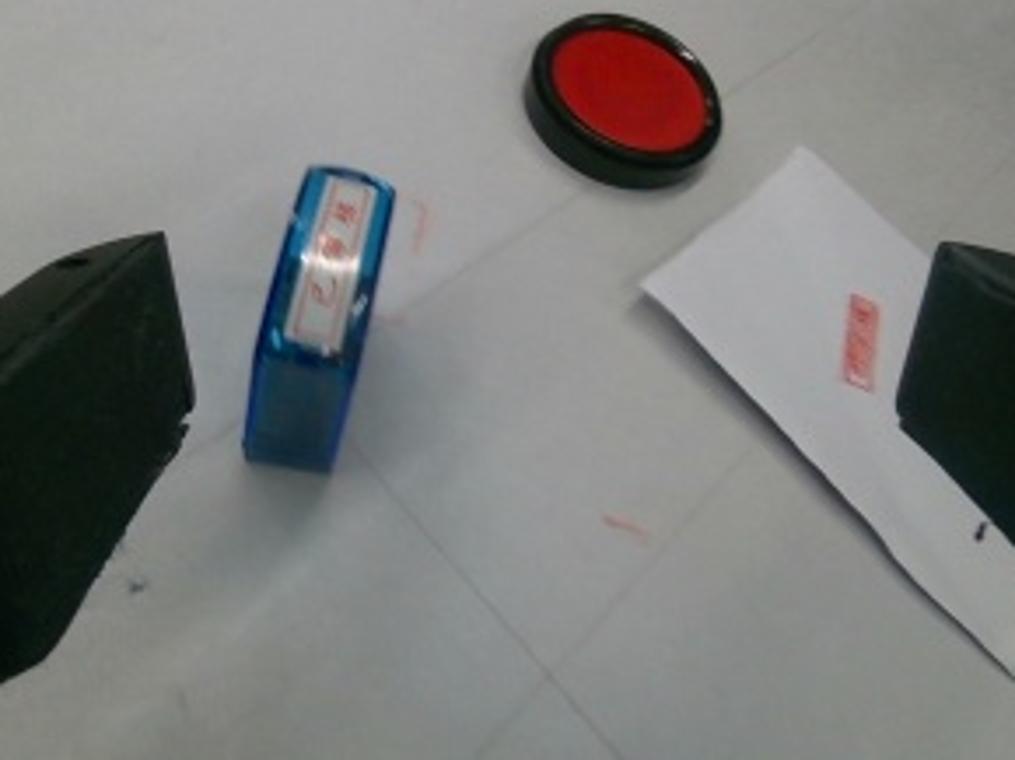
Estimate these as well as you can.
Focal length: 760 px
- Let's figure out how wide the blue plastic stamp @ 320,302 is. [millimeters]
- 19mm.
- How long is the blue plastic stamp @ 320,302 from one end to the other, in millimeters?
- 66mm.
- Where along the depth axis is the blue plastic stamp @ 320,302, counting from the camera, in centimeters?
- 14.0cm.
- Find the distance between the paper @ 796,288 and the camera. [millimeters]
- 243mm.
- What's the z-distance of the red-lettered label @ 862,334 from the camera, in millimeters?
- 241mm.
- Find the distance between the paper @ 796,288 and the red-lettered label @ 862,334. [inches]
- 1.0in.
